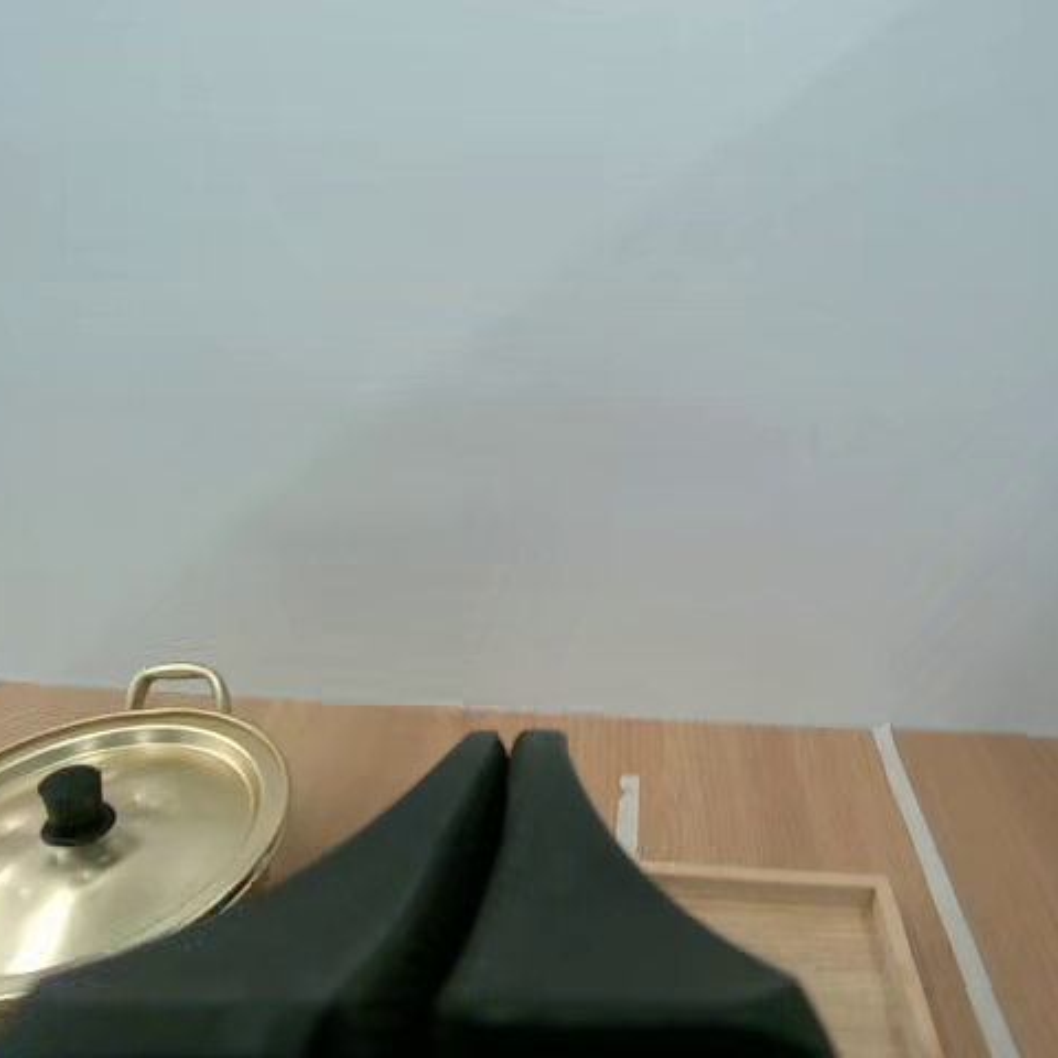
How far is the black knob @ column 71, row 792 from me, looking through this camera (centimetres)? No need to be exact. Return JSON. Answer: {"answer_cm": 35}
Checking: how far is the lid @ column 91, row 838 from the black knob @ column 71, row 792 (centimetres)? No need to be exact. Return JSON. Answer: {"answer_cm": 2}
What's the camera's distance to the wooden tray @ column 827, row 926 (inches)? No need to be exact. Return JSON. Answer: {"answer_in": 16}
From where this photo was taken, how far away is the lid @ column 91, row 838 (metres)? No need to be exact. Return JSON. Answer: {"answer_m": 0.36}
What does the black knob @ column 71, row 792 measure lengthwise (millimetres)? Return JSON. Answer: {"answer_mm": 33}
